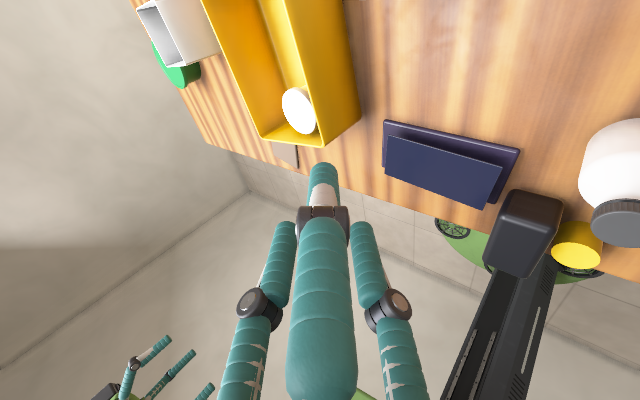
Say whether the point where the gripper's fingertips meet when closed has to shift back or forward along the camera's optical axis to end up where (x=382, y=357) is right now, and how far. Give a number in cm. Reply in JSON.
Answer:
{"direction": "back", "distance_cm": 3.9}

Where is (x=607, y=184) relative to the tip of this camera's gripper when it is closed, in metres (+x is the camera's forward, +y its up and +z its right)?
(0.043, 0.024, 0.195)

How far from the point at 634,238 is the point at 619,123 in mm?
107

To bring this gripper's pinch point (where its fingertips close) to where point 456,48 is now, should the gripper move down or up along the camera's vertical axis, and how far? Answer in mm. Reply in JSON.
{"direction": "up", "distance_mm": 163}

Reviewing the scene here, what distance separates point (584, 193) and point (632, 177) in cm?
3.0

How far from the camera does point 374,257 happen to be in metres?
0.122

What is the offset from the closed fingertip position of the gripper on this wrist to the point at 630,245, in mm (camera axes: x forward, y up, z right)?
(29, -15, 194)

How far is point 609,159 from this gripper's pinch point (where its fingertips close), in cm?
21.2

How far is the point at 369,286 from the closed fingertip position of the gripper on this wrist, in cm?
3.8

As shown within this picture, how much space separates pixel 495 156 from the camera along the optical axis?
0.281 meters

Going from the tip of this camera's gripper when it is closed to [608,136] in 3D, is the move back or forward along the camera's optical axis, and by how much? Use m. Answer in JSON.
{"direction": "forward", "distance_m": 0.068}

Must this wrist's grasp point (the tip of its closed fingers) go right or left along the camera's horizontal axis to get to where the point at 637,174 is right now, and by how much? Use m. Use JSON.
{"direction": "right", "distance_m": 0.204}

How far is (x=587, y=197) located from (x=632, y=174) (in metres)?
0.029

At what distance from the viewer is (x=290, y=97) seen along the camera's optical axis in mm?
351

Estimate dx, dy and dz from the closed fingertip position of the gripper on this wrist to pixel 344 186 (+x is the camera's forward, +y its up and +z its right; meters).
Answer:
(0.374, 0.040, 0.046)

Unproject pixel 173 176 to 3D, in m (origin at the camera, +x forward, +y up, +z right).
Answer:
(2.342, 0.215, -1.339)

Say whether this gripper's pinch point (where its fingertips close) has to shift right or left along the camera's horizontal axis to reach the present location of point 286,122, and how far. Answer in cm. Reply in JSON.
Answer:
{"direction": "left", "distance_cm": 6.1}

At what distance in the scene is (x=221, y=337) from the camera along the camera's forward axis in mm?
1681

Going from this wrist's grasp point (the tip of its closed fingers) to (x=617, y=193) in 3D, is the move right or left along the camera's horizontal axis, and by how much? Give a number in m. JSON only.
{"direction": "right", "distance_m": 0.194}

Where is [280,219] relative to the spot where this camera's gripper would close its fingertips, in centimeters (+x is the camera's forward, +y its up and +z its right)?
(234.2, -17.5, -38.3)
